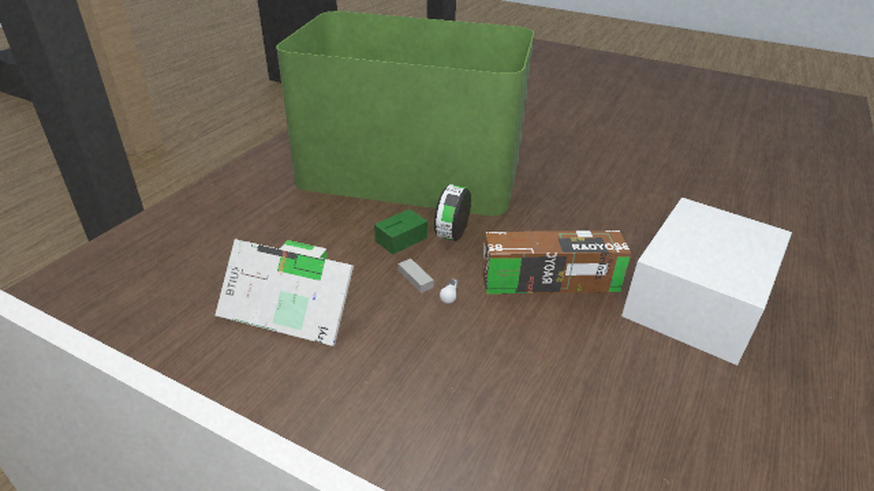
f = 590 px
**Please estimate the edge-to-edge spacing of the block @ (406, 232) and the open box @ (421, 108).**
6.1 cm

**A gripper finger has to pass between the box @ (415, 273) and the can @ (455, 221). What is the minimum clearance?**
6.4 cm

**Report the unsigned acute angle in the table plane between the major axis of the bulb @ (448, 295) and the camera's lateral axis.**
72 degrees

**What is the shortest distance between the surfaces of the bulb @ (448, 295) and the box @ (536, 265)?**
3.9 cm

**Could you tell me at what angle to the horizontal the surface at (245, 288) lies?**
48 degrees

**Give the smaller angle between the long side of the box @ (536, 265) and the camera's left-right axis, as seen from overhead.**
3 degrees

